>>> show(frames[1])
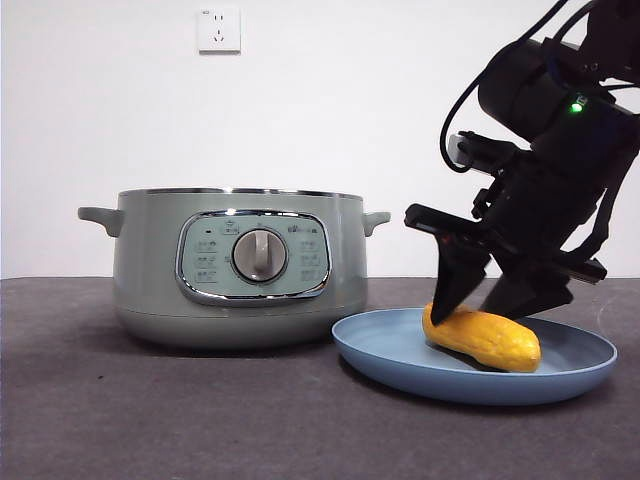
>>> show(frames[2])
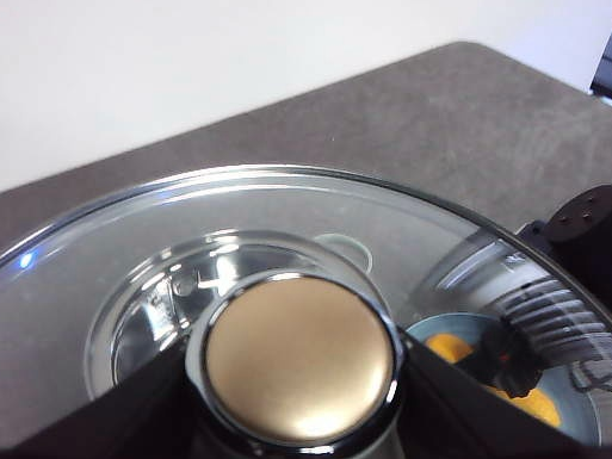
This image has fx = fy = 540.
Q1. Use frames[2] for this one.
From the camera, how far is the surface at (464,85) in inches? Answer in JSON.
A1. {"answer_in": 40.5}

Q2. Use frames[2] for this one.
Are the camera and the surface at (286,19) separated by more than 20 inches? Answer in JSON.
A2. {"answer": true}

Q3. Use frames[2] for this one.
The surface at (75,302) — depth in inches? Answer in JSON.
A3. {"answer_in": 7.2}

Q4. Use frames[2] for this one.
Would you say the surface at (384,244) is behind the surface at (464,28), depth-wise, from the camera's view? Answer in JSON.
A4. {"answer": false}

